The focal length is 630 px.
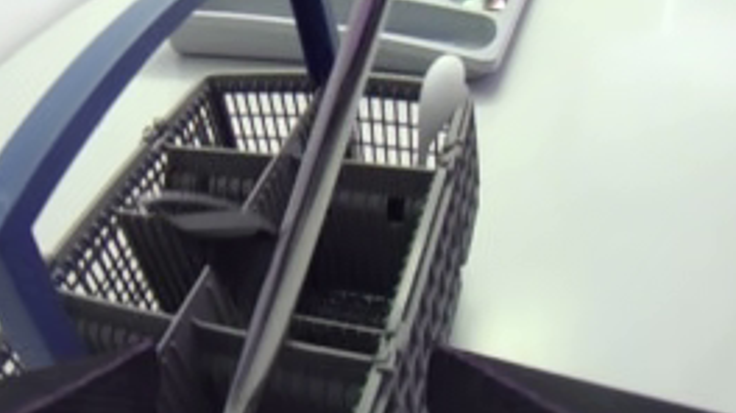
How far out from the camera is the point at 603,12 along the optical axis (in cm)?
62.3

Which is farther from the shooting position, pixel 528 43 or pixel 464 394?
pixel 528 43

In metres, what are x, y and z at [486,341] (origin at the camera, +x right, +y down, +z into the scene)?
(0.065, 0.073, 0.334)

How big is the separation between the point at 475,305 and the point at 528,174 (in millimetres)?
124

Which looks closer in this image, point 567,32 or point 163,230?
point 163,230

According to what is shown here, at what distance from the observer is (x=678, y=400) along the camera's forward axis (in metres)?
0.292

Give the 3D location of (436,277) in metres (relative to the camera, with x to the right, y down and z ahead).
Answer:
(0.028, 0.028, 0.253)

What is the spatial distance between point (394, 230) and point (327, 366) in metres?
0.098

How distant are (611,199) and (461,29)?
240 millimetres

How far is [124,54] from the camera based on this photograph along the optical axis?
0.154 m

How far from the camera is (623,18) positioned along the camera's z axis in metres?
0.612

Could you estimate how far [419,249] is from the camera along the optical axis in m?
0.230

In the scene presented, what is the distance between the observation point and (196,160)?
30.4 centimetres

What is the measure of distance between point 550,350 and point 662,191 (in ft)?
0.533

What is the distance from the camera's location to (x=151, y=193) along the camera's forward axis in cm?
30.0

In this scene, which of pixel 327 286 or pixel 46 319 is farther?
pixel 327 286

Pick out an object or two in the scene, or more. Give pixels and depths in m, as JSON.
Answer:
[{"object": "blue handle", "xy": [76, 96], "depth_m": 0.143}, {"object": "spoon", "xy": [447, 93], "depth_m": 0.297}]

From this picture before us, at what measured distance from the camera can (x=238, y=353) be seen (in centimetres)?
22.0
